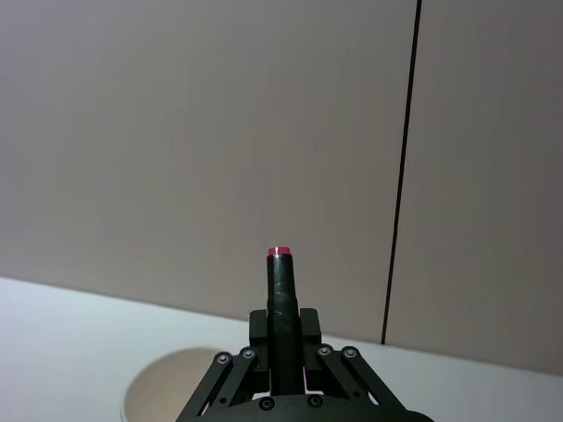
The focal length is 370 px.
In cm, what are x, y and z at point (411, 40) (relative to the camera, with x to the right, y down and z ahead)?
(12.1, -15.9, 34.0)

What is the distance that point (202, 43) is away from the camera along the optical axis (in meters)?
0.40

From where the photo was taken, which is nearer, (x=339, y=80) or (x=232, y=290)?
(x=339, y=80)

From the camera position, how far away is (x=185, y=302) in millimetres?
526

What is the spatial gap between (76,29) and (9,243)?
14.63 inches

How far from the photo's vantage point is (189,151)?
1.455 feet

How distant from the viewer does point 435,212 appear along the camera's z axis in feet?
1.27

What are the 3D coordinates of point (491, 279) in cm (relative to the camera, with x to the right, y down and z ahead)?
(22.6, 7.4, 39.3)

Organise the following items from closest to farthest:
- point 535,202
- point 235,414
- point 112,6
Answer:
point 235,414 → point 535,202 → point 112,6

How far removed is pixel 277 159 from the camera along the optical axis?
41.6 cm

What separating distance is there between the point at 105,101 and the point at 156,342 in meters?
0.31

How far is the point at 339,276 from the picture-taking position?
1.455 ft

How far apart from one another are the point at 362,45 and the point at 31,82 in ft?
1.38

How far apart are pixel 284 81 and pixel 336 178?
117 millimetres

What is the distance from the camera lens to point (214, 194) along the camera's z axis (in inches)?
17.88

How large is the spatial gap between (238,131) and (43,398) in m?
0.36

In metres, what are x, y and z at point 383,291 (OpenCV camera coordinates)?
(0.121, 0.096, 0.434)

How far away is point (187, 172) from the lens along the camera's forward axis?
0.45 m

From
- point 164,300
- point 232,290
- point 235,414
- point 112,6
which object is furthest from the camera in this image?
point 164,300

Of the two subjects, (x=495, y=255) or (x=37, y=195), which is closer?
(x=495, y=255)

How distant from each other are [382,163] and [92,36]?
0.37 metres

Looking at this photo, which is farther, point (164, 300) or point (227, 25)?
point (164, 300)

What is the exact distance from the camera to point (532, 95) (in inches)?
12.91
